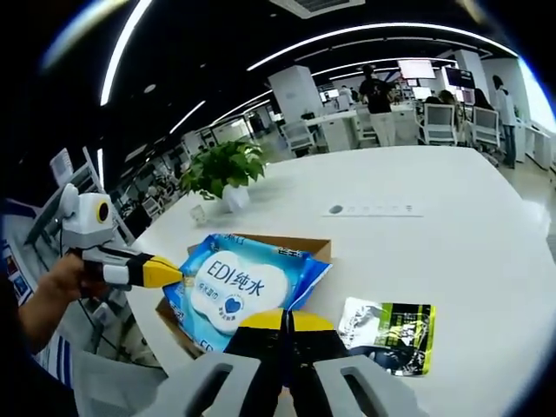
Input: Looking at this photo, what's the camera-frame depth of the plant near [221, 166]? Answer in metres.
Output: 0.643
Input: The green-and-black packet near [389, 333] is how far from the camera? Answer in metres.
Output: 0.207
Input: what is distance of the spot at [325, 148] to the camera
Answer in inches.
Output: 125.7
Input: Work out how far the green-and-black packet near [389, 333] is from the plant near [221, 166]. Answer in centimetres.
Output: 70.1
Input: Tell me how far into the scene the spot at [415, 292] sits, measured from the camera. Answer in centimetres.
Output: 23.9
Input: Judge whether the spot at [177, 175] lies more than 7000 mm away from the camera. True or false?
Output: false
